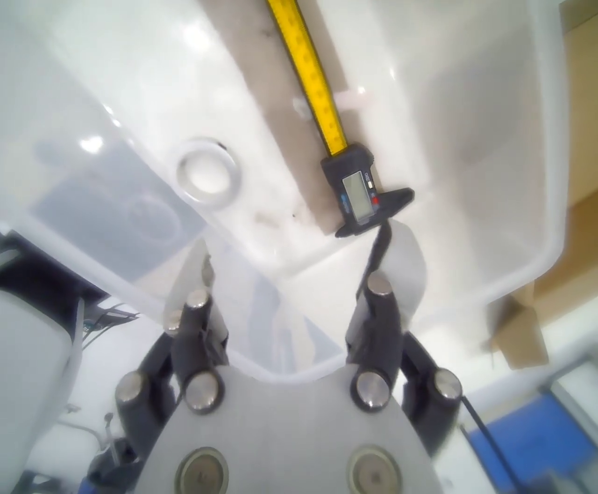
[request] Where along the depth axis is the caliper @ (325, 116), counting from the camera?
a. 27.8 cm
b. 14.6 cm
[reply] b. 14.6 cm
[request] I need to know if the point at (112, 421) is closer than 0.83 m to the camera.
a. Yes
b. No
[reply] b. No
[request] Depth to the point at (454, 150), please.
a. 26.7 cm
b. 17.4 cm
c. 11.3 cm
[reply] b. 17.4 cm
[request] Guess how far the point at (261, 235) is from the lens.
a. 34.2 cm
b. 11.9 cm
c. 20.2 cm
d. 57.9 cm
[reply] c. 20.2 cm
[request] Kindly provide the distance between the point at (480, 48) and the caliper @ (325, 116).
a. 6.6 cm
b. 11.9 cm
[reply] b. 11.9 cm
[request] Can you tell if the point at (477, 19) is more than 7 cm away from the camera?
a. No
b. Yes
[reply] b. Yes
